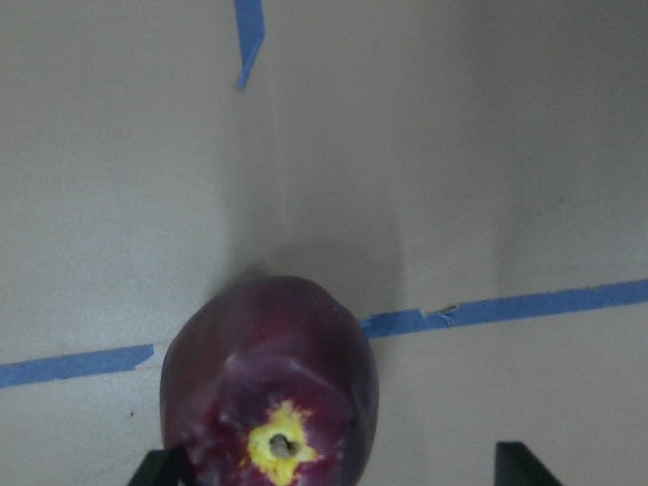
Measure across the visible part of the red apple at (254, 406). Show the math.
True size ≈ 6.8 cm
Opposite edges: (164, 437), (374, 367)
Size in pixels = √((374 − 164)² + (437 − 367)²) = 221 px
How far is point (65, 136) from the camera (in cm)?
19.5
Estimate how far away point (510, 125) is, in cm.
20.0
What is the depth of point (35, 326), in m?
0.208
